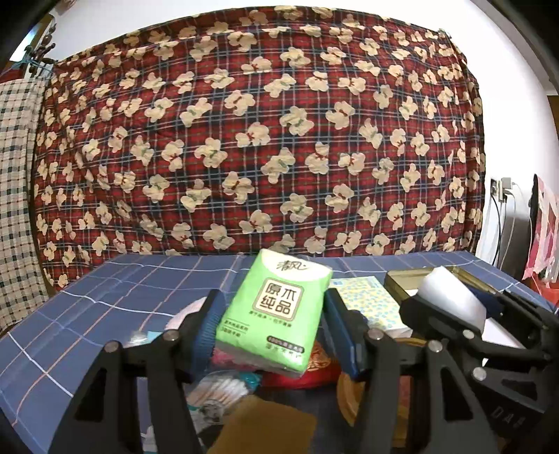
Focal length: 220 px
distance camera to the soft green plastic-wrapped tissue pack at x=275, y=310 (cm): 10.2
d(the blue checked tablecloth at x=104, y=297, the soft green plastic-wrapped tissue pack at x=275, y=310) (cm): 37.5
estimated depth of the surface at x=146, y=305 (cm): 29.5
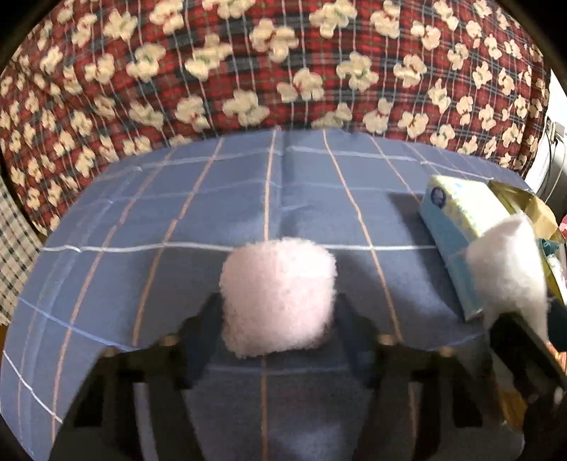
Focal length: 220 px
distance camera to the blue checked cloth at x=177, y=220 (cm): 20.0
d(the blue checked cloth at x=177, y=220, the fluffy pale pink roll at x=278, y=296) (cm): 14.7
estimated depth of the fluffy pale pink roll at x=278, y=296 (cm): 10.5
